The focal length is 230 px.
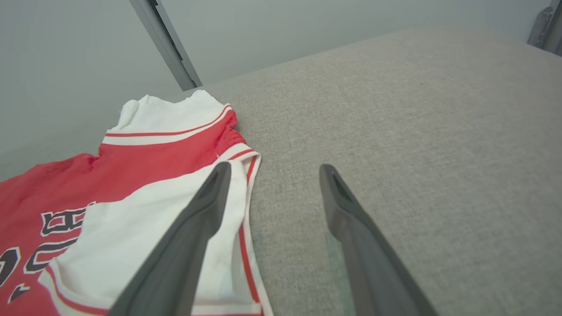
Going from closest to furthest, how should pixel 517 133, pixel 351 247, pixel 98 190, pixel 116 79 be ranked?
pixel 351 247 → pixel 517 133 → pixel 98 190 → pixel 116 79

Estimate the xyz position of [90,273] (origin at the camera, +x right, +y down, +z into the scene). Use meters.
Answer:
(-0.126, 0.076, 0.140)

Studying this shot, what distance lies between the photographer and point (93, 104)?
0.644 meters

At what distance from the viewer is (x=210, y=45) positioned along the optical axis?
1.888 ft

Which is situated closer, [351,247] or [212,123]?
[351,247]

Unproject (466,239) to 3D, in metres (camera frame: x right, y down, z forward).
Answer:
(0.097, 0.043, 0.116)

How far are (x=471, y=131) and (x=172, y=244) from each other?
20.2 centimetres

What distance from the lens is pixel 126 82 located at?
2.011 feet

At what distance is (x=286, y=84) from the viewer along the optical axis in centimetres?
28.0

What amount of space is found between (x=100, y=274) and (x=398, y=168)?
20.8 centimetres

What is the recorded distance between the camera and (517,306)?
9.3 cm

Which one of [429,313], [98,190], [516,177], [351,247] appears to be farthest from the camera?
[98,190]

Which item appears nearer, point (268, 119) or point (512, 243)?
point (512, 243)

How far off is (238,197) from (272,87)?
0.568 feet

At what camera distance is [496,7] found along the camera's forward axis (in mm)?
535

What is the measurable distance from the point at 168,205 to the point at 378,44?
12.93 inches

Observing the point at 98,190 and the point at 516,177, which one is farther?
the point at 98,190

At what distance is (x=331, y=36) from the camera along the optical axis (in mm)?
577

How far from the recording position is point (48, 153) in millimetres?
323

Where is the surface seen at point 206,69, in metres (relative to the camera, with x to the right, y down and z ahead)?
(-0.209, -0.248, 0.620)

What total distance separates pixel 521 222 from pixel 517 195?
0.059ft

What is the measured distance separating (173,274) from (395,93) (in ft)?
0.740

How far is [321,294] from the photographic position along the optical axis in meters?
0.113
